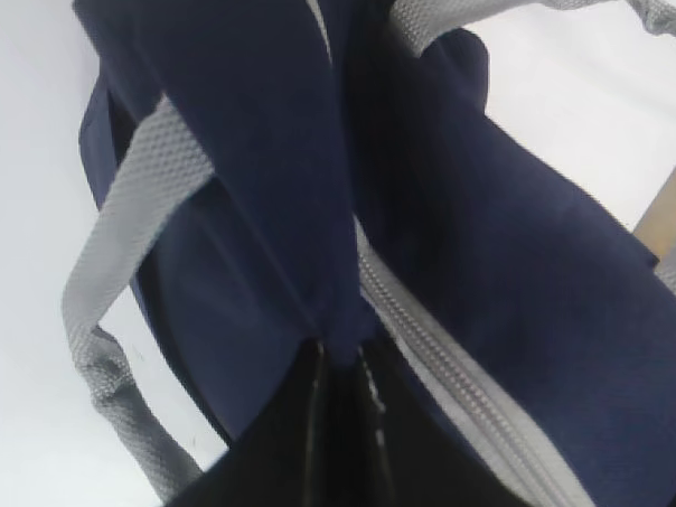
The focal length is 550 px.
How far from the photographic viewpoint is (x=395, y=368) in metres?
0.102

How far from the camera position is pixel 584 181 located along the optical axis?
361mm

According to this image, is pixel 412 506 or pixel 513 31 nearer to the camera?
pixel 412 506

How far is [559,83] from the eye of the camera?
0.361 metres

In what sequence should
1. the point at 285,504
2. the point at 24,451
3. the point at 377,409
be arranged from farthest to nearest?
the point at 24,451, the point at 377,409, the point at 285,504

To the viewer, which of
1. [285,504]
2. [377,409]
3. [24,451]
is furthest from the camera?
[24,451]

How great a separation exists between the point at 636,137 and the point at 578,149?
0.135 feet

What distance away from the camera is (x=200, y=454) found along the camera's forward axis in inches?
13.02

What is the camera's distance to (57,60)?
0.323 meters

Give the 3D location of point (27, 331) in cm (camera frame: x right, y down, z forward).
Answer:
(-17.9, 4.5, 32.0)

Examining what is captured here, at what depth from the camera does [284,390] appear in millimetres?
94

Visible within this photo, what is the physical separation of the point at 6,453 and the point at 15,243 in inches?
4.72

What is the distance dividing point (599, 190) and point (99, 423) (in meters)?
0.341

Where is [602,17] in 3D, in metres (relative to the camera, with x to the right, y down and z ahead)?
(0.175, -0.157, 0.366)

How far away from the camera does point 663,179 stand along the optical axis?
0.368 m

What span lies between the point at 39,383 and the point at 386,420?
298 mm

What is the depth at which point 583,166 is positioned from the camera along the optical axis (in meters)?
0.361

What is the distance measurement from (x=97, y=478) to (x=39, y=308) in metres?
0.104

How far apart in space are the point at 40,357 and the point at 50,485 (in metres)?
0.073

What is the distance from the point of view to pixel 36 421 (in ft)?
1.048

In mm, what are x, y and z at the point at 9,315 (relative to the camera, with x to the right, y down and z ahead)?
(-189, 35, 319)

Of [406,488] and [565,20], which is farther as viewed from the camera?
[565,20]

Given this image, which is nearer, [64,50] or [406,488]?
[406,488]
